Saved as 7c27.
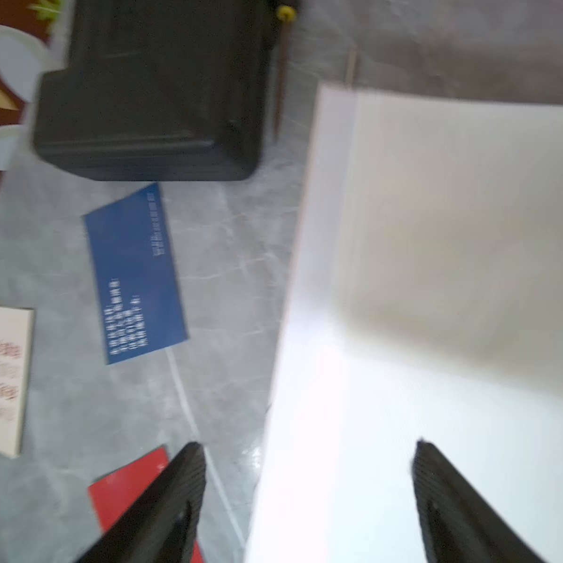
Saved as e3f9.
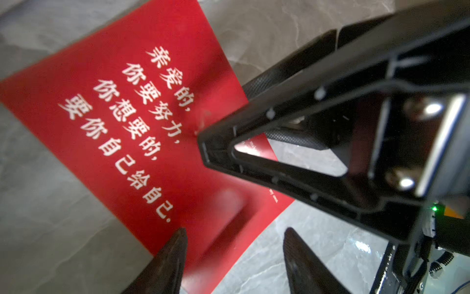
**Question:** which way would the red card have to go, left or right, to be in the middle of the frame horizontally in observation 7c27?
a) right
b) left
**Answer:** a

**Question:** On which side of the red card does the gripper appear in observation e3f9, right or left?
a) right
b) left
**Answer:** a

